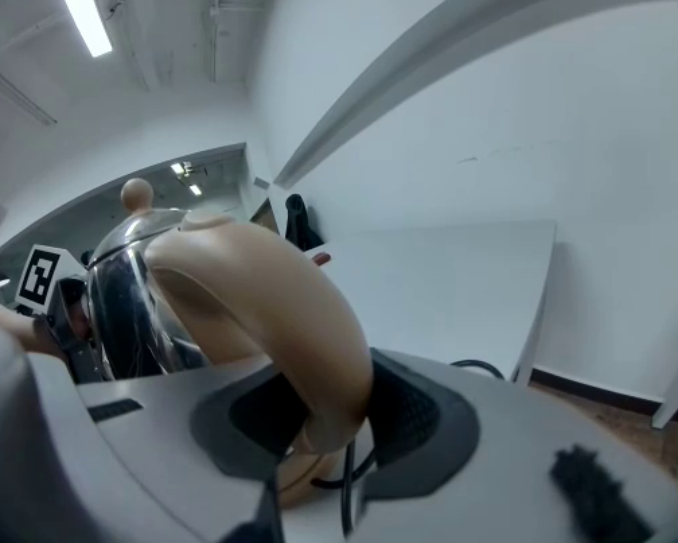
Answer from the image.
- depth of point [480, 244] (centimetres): 48
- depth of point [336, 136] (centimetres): 121
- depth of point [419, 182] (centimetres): 86
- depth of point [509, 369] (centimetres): 16
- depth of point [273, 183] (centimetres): 244
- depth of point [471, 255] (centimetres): 44
